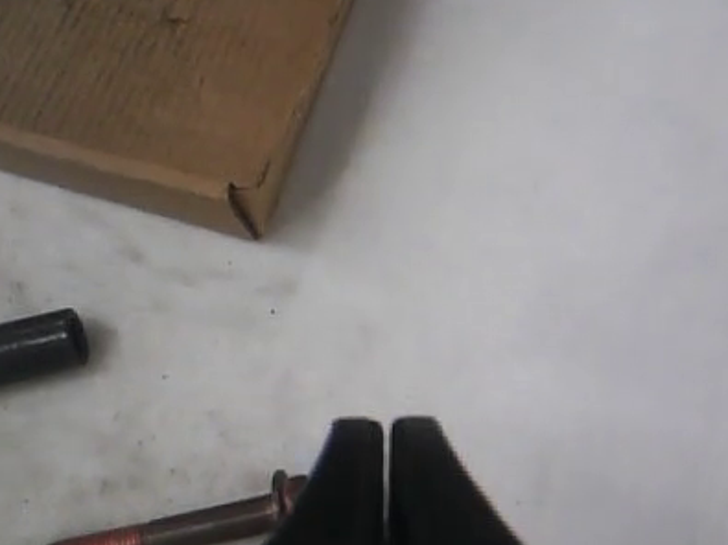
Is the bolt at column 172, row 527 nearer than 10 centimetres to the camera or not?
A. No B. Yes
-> A
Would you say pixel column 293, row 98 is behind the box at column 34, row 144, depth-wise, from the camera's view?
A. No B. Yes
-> B
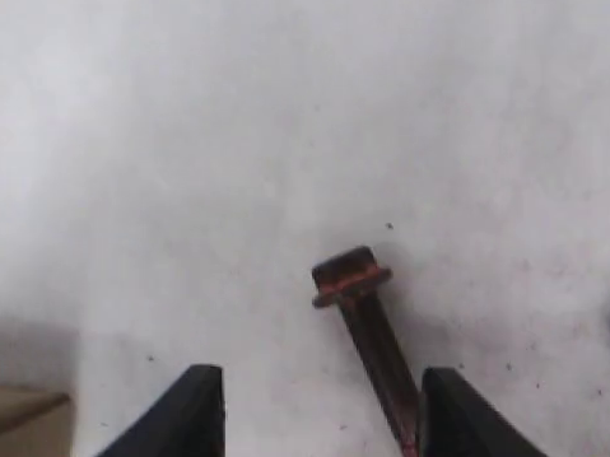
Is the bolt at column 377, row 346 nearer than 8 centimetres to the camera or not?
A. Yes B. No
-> B
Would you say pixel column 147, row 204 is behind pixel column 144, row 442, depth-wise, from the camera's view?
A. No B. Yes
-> B
